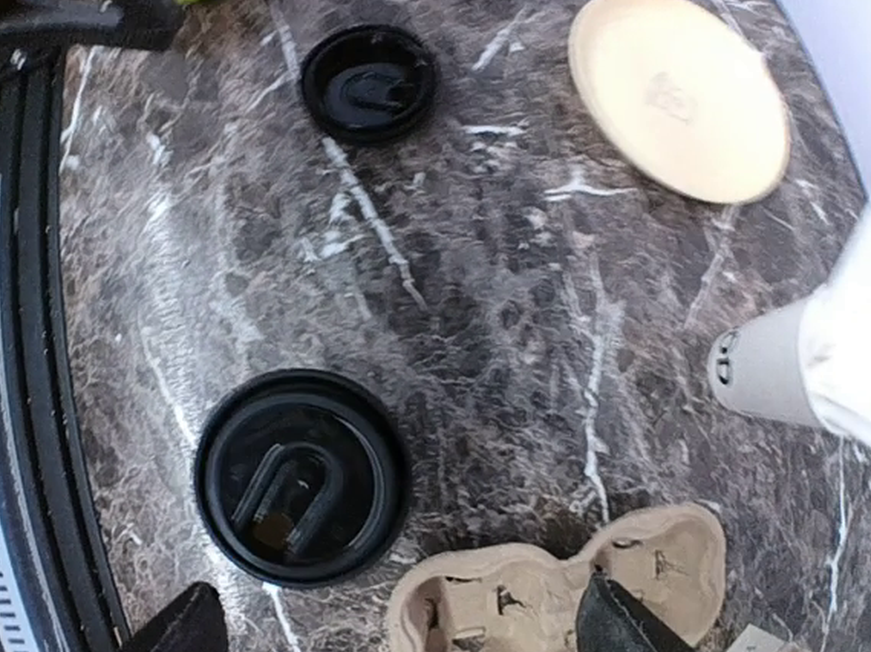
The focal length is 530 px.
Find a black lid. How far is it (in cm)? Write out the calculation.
Position in the image: (302, 473)
Opposite edges: (251, 382), (348, 576)
Apparent size = sqrt((348 - 251)**2 + (576 - 382)**2) = 217 px
Actual size ~ 8.4 cm
Depth = focal length * actual size / apparent size = 530 * 8.4 / 217 = 20.5 cm
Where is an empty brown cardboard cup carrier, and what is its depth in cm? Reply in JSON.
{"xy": [539, 625], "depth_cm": 27.4}
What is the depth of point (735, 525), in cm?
32.1
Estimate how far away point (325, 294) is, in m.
0.322
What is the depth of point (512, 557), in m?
0.268
